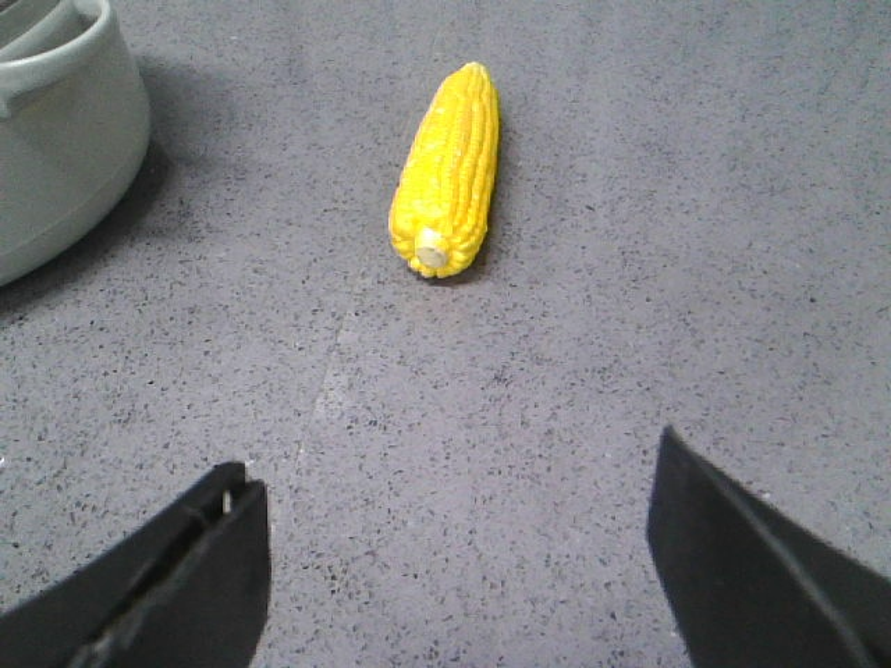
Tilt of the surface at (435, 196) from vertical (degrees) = 82
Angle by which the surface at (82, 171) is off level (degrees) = 89
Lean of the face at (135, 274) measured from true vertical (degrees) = 90
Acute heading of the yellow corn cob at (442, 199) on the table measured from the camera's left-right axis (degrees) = 81
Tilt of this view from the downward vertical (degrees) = 38
